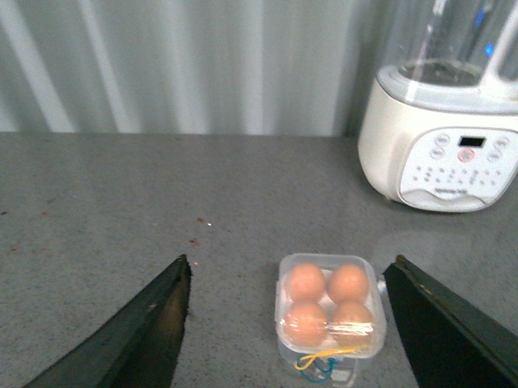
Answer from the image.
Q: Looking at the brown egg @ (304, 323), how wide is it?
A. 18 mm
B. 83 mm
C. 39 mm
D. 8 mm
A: C. 39 mm
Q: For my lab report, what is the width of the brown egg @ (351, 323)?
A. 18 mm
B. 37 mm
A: B. 37 mm
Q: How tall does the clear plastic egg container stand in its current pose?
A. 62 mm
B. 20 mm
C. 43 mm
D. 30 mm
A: A. 62 mm
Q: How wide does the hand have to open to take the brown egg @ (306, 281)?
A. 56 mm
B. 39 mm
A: B. 39 mm
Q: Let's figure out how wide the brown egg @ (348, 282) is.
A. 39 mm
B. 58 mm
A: A. 39 mm
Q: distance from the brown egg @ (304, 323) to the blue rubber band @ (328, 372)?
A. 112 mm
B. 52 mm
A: B. 52 mm
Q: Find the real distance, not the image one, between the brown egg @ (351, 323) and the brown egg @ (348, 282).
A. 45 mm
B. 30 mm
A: A. 45 mm
